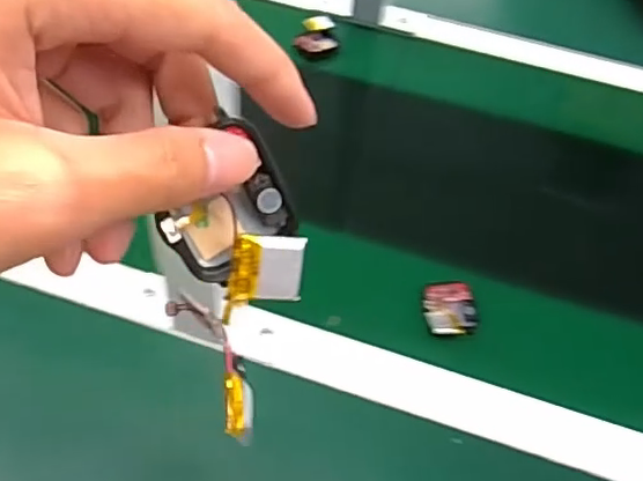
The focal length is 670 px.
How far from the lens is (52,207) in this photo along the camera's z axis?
0.141 meters

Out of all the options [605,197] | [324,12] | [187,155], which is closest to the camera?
[187,155]

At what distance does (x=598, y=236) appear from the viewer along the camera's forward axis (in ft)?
3.810

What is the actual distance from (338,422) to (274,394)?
6.7 cm

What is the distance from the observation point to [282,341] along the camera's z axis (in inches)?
19.11

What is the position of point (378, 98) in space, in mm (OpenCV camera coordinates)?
(73, -182, 863)

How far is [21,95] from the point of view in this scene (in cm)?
14.6

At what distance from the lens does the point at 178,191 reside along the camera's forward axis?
175 millimetres

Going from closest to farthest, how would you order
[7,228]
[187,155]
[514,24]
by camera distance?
[7,228], [187,155], [514,24]

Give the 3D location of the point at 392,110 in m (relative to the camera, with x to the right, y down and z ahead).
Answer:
(0.094, -0.172, 0.887)

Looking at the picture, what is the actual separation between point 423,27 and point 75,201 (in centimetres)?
65.8

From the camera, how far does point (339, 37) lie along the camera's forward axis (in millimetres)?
727

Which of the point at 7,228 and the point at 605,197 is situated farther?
the point at 605,197

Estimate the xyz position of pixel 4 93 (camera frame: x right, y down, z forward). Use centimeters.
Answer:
(-6.7, -3.1, 14.2)

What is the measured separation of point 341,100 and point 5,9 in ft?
2.403

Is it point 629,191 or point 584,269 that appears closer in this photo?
point 629,191

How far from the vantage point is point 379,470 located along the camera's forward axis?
0.609 meters

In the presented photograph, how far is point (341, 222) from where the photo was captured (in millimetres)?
969

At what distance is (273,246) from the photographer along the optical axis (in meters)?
0.201

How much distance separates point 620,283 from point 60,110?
1.141m

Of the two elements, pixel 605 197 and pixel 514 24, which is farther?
pixel 605 197

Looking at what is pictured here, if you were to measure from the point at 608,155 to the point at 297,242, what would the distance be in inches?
40.33

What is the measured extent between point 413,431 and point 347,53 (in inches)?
16.01
